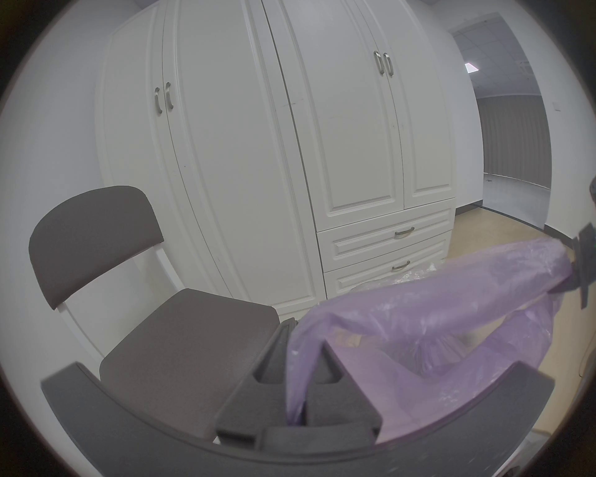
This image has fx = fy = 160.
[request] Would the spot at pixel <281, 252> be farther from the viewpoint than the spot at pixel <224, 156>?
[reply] Yes
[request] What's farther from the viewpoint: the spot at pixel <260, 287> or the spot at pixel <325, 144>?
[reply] The spot at pixel <260, 287>
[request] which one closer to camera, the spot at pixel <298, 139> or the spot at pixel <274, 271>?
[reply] The spot at pixel <298, 139>
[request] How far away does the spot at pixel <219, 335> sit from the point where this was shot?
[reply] 24.6 cm
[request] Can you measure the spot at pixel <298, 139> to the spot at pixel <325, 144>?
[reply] 9.0 cm
